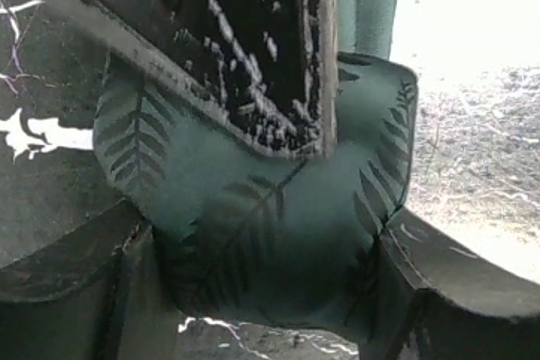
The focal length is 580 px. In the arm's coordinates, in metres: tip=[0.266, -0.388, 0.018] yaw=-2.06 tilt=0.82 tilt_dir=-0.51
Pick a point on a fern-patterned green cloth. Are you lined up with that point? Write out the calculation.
Fern-patterned green cloth: pixel (266, 239)
Where the gripper would land if lowered vertically: (272, 178)
Gap right in the image ≈ -0.001 m
Gap up in the image ≈ -0.003 m
Image right, in the arm's axes = (cos(yaw), sin(yaw)) = (cos(-2.06), sin(-2.06)) = (-0.470, -0.883)
Image up, in the arm's axes = (-sin(yaw), cos(yaw)) = (0.883, -0.470)
Move = gap right * image right + gap up * image up = -0.001 * (-0.470, -0.883) + (-0.003) * (0.883, -0.470) = (-0.002, 0.002) m
New position = tip + move = (0.266, -0.388) + (-0.002, 0.002) = (0.264, -0.386) m
Distance to move = sqrt((-0.002)^2 + 0.002^2) = 0.003 m
Lined up (within 0.02 m)? 0.003 < 0.02, so yes
